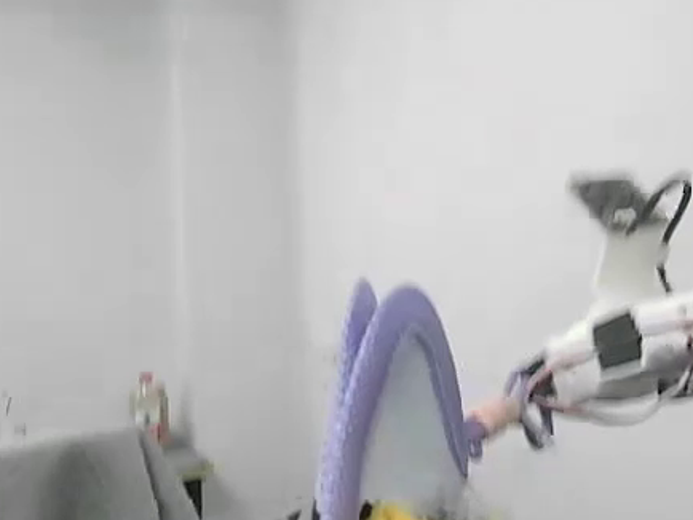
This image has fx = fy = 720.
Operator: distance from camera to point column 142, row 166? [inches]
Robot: That's 78.5 in.
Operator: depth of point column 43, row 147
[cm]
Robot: Looks like 190.7 cm.
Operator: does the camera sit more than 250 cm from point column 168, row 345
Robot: nope
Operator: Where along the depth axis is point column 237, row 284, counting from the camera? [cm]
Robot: It's roughly 198.5 cm from the lens.
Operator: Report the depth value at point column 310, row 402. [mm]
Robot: About 2011 mm.
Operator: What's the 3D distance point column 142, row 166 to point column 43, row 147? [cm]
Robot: About 24.5 cm apart.
